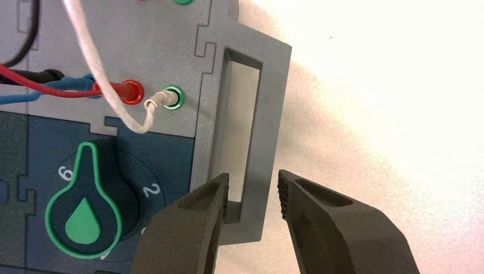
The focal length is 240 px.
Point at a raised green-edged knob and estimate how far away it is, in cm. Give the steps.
Position in the image: (86, 212)
Edge pixels: (70, 254), (117, 166)
Apparent size = sqrt((117 - 70)^2 + (254 - 166)^2) = 100 px
Physical size ≈ 5.1 cm
Depth = focal length * physical size / apparent size = 240 * 5.1 / 100 = 12.2 cm
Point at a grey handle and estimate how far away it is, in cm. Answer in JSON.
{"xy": [268, 128], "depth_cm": 13.7}
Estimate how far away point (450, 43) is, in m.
0.212
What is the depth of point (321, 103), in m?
0.222
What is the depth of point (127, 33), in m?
0.132
